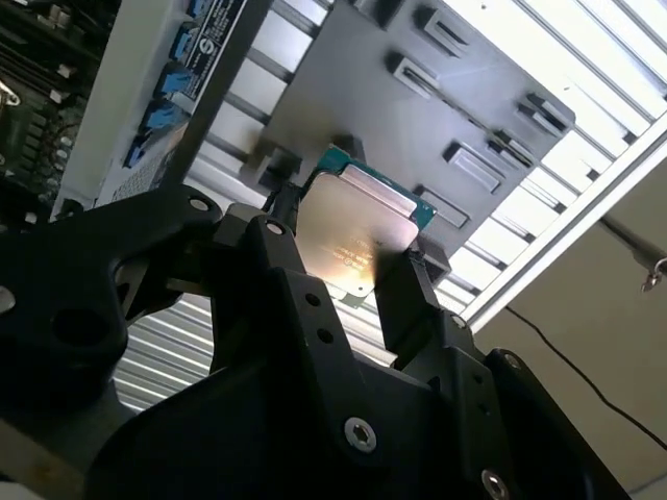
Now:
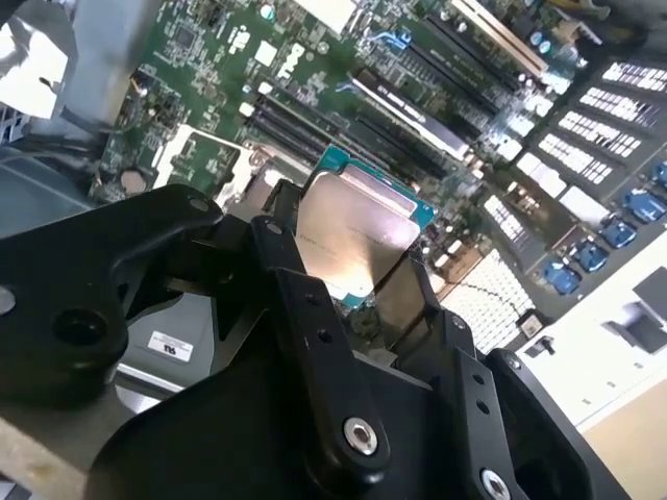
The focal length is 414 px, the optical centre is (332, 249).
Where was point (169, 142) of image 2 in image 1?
out of view
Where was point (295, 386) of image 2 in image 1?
on the gripper
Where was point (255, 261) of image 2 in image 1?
on the gripper
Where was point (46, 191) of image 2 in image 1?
out of view
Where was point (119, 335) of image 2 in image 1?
on the gripper
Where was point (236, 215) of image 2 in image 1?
on the gripper
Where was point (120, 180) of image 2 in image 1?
out of view
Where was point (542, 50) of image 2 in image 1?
out of view
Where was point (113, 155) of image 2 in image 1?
out of view
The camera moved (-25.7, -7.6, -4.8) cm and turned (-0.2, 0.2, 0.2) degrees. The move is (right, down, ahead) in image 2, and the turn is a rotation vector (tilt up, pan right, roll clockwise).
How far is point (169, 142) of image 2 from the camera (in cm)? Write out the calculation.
Same point in image 1: out of view, so can't triangulate
Estimated depth ≈ 29.6 cm
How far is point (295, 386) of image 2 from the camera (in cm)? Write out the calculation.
Same point in image 1: it moves with the camera, so can't triangulate
Estimated depth ≈ 7.0 cm
